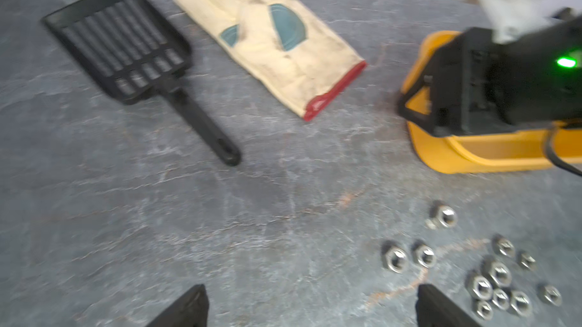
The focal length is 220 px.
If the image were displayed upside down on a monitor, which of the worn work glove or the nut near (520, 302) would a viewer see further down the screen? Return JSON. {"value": "the worn work glove"}
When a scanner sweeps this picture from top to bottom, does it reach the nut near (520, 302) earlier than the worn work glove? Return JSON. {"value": "no"}
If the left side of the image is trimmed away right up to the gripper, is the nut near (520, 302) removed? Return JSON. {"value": "no"}
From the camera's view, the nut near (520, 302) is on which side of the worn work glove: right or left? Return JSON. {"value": "right"}
